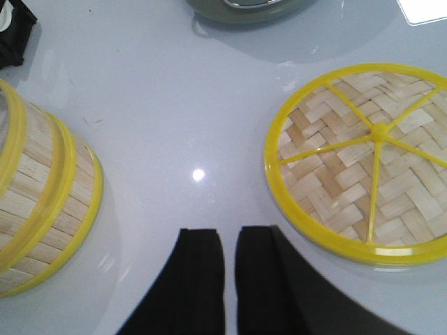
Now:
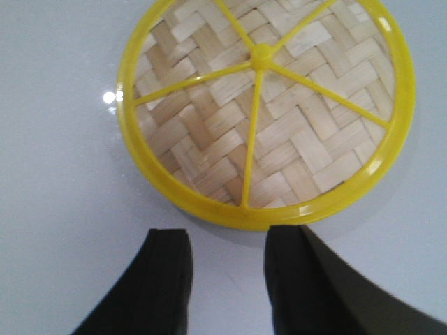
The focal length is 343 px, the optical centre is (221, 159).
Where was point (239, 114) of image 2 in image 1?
[363, 172]
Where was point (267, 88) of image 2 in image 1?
[384, 155]
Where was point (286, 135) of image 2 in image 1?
[402, 190]
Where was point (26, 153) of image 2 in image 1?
[194, 198]
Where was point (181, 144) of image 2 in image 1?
[316, 192]
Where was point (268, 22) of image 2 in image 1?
[381, 109]
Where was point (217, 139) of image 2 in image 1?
[345, 190]
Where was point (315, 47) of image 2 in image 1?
[421, 127]
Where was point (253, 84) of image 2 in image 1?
[373, 151]
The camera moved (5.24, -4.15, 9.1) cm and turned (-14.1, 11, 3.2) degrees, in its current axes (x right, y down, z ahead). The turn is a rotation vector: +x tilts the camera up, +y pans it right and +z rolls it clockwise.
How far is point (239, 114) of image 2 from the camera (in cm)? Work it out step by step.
In image 1: (363, 172)
Lens distortion: small
With the camera's turn undone = (363, 172) rotated by (14.1, -11, -3.2) degrees = (291, 82)
Parallax in x = 291 - 239 = 52 px
Pixels from centre = 291 - 221 = 70 px
Depth = (focal length * move right - pixels from centre * move ahead) / parallax = (343 * 5.24 - 70 * 9.1) / 52 = (1797.32 - 637) / 52 = 1160.32 / 52 = 22.3 cm
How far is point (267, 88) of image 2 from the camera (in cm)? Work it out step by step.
In image 1: (384, 155)
Lens distortion: small
With the camera's turn undone = (384, 155) rotated by (14.1, -11, -3.2) degrees = (310, 65)
Parallax in x = 310 - 267 = 43 px
Pixels from centre = 310 - 221 = 89 px
Depth = (focal length * move right - pixels from centre * move ahead) / parallax = (343 * 5.24 - 89 * 9.1) / 43 = (1797.32 - 809.9) / 43 = 987.42 / 43 = 23.0 cm
